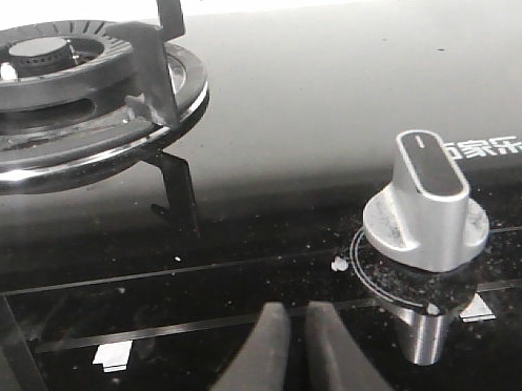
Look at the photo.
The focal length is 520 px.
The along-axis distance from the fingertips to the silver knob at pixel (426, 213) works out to 5.0 centimeters.
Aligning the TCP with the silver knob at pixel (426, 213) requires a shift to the right.
